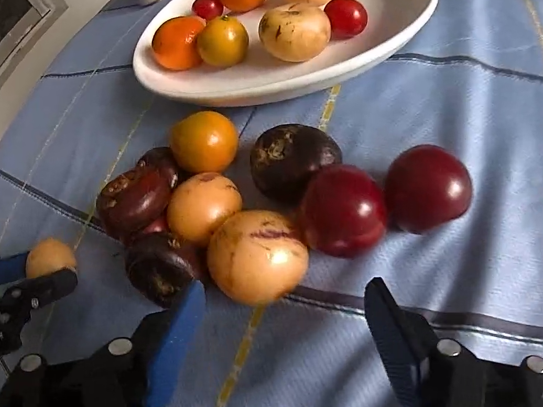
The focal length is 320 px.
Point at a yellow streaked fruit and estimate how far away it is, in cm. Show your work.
Position in the image: (257, 256)
Opposite edges: (213, 281), (297, 231)
Span in the image = sqrt((297 - 213)^2 + (281 - 231)^2) = 98 px
Actual span ≈ 4.2 cm
Depth = focal length * actual span / span in the image = 320 * 4.2 / 98 = 13.7 cm
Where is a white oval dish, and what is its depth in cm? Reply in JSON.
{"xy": [413, 17], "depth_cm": 16.6}
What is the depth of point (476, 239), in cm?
13.1
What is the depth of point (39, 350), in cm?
17.5
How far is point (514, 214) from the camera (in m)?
0.13
